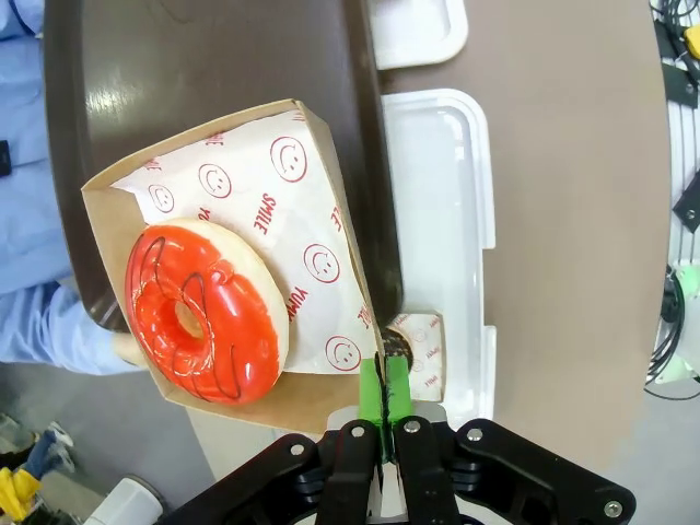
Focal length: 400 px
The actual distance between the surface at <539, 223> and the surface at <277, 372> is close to 38.6 cm.
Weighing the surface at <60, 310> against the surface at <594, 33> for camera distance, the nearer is the surface at <594, 33>.
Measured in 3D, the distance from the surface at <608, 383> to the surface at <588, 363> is 5.5 cm.
